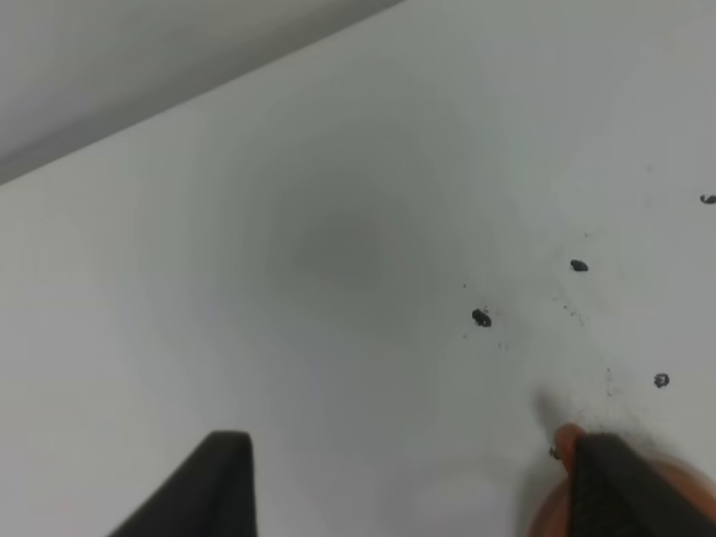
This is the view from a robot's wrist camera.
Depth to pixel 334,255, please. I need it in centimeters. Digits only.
46.7

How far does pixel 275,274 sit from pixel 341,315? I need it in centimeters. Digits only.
4.5

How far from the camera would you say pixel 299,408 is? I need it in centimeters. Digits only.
44.0

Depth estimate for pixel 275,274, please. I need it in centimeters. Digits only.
46.8

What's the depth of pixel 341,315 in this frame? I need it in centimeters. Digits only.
45.4

